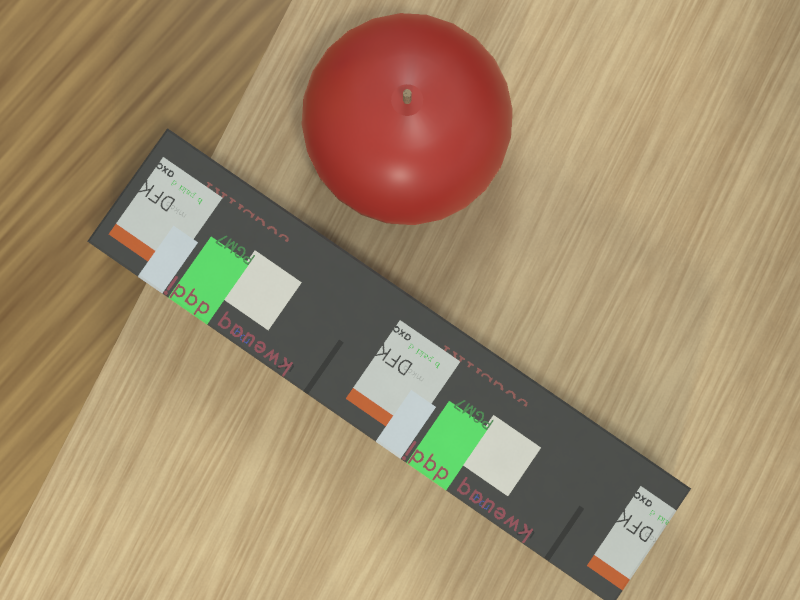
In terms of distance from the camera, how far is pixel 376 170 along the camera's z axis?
1.606 ft

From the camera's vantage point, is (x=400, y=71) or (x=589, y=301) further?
(x=589, y=301)

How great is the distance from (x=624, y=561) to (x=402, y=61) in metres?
0.17

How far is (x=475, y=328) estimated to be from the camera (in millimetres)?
542

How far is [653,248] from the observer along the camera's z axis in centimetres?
54.4

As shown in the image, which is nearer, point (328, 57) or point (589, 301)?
point (328, 57)

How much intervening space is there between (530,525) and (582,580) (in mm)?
24

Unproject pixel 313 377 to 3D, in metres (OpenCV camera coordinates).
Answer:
(-0.027, 0.025, 0.502)

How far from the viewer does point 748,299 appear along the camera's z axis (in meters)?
0.54

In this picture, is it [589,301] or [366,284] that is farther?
[589,301]

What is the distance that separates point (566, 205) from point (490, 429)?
0.09 m

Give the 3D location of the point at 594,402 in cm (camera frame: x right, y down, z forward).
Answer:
(6.6, 3.5, 54.0)

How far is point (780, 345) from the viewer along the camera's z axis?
541 mm

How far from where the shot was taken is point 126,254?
1.659ft

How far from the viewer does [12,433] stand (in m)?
0.54

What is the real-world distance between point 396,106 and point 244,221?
6.3cm

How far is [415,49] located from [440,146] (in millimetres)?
31

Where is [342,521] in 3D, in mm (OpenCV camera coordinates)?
(-20, 75, 537)

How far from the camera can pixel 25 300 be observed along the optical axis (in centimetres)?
54.4

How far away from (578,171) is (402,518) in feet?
0.44

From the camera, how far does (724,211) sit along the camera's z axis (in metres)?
0.55
